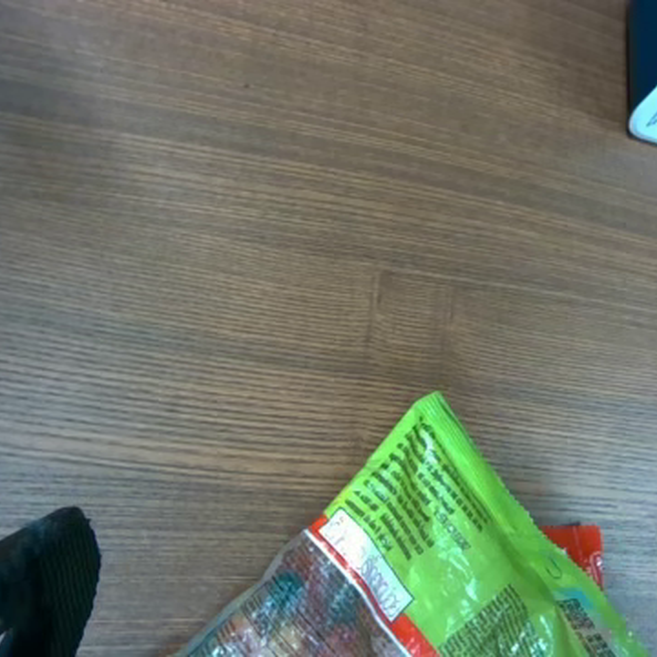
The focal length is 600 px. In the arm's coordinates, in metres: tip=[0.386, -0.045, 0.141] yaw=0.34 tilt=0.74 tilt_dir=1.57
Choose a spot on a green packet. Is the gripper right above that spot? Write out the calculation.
Green packet: pixel (422, 573)
Going straight down, the gripper lands at: (277, 498)
Error right in the picture ≈ 0.053 m
Error up in the picture ≈ -0.027 m
Picture right, in the arm's axes = (cos(yaw), sin(yaw)) = (cos(0.34), sin(0.34)) = (0.943, 0.333)
Picture up, in the arm's axes = (-sin(yaw), cos(yaw)) = (-0.333, 0.943)
Move = error right × picture right + error up × picture up = 0.053 × (0.943, 0.333) + (-0.027) × (-0.333, 0.943) = (0.059, -0.008) m
Target = tip + move = (0.386, -0.045) + (0.059, -0.008) = (0.445, -0.053) m
Distance to move = √(0.059² + (-0.008)²) = 0.060 m
Lined up (within 0.02 m)? 0.060 ≥ 0.02, so no
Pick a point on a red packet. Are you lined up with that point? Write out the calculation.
Red packet: pixel (577, 537)
Going straight down, the gripper lands at: (277, 498)
Error right in the picture ≈ 0.136 m
Error up in the picture ≈ -0.017 m
Picture right, in the arm's axes = (cos(yaw), sin(yaw)) = (cos(0.34), sin(0.34)) = (0.943, 0.333)
Picture up, in the arm's axes = (-sin(yaw), cos(yaw)) = (-0.333, 0.943)
Move = error right × picture right + error up × picture up = 0.136 × (0.943, 0.333) + (-0.017) × (-0.333, 0.943) = (0.134, 0.029) m
Target = tip + move = (0.386, -0.045) + (0.134, 0.029) = (0.520, -0.016) m
Distance to move = √(0.134² + 0.029²) = 0.137 m
Lined up (within 0.02 m)? 0.137 ≥ 0.02, so no
